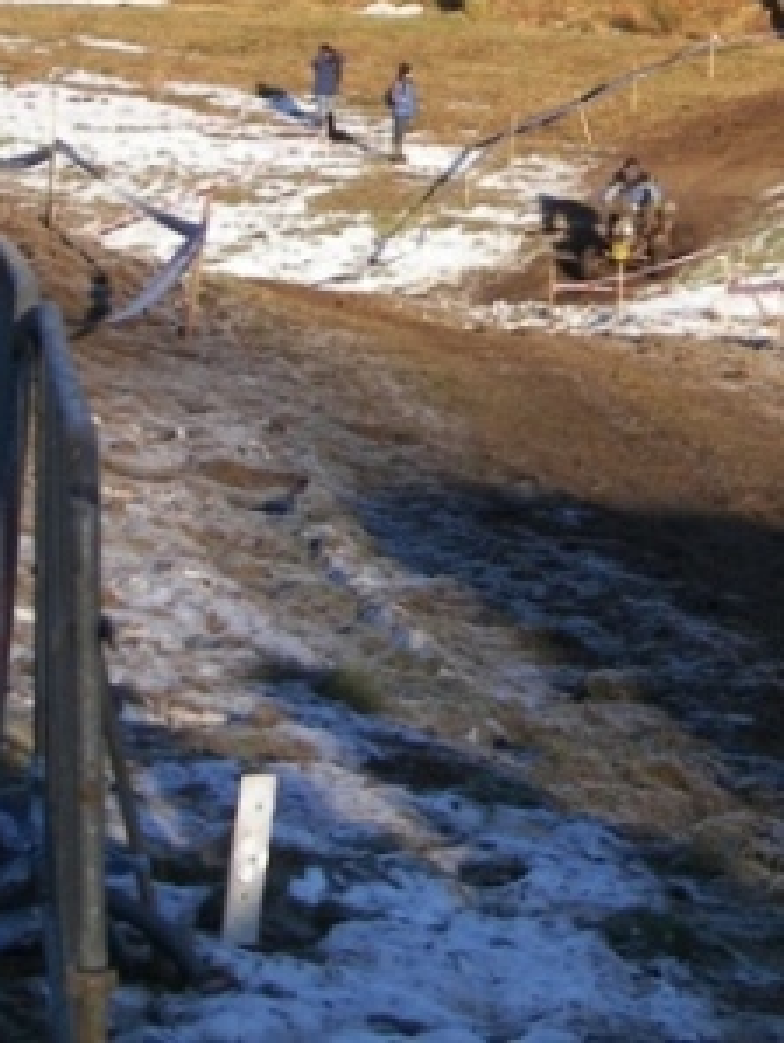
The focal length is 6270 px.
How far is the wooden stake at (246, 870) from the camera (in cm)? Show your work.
Endpoints: (260, 771), (238, 947)
Real size ≈ 31.1 cm
Size in the image = √((260 - 238)² + (947 - 771)²) = 177 px
Depth = focal length × real size / size in the image = 6270 × 31.1 / 177 = 1101.7 cm
